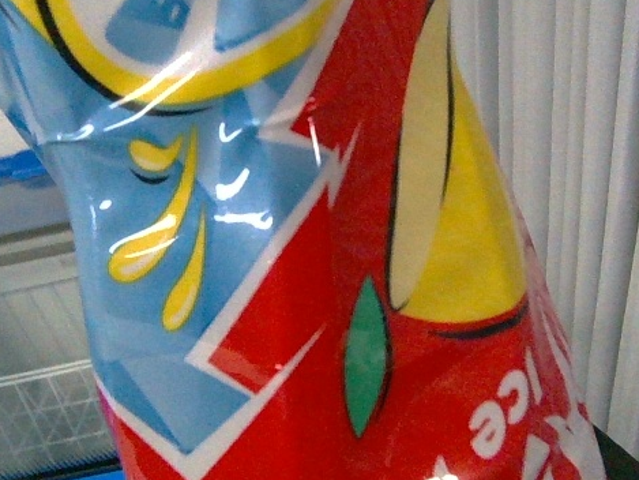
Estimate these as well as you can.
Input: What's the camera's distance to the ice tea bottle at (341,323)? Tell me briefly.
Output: Somewhere near 58 mm.
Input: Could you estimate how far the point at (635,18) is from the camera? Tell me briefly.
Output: 363 mm, roughly.
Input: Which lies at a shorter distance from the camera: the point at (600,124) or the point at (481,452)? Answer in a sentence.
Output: The point at (481,452) is the nearer one.
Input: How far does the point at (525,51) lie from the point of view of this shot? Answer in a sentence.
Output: That's 506 mm.
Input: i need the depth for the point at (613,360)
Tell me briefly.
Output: 489 mm from the camera.
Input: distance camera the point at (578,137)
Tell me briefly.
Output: Around 457 mm.
